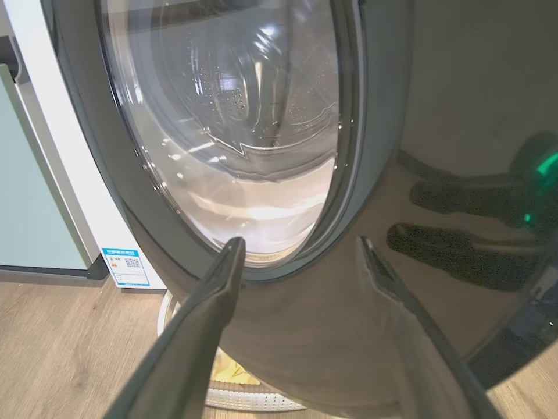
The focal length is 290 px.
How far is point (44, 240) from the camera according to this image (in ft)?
1.782

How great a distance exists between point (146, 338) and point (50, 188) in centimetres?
32.4

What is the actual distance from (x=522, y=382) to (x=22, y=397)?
91.7 centimetres

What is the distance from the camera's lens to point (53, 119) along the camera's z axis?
398 mm

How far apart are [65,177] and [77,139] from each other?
0.265 ft

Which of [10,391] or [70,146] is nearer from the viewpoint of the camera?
[70,146]

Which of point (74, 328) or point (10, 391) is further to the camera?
point (74, 328)

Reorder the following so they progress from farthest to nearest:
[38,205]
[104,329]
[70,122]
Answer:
1. [104,329]
2. [38,205]
3. [70,122]

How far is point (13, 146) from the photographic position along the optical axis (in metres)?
0.422

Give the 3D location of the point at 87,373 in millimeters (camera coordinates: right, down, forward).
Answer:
(-343, 294, 526)

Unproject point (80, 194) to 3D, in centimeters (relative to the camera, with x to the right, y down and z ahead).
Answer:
(-32.0, -2.5, 47.7)

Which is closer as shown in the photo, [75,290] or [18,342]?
[18,342]

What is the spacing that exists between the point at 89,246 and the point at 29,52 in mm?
350

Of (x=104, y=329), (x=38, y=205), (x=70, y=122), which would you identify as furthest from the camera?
(x=104, y=329)

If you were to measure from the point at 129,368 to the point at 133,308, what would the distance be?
12.6 centimetres

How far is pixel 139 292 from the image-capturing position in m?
0.659

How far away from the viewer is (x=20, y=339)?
574 mm

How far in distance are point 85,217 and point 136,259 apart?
11.9 cm

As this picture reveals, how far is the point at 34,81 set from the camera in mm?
367

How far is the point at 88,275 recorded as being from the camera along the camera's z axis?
664 mm

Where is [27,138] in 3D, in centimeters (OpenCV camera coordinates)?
(-35.9, -10.1, 41.6)

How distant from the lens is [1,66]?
357mm

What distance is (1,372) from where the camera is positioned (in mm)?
522
